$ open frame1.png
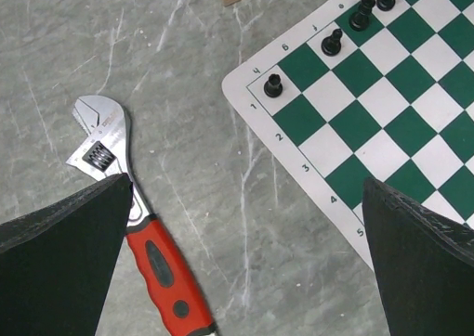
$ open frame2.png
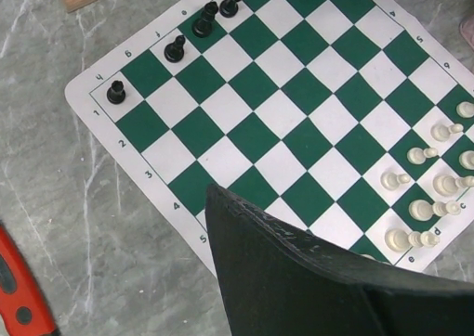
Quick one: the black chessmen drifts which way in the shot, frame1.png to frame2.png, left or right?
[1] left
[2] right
[1]
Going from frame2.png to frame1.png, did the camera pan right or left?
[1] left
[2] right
[1]
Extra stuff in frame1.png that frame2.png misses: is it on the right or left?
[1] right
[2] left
[2]
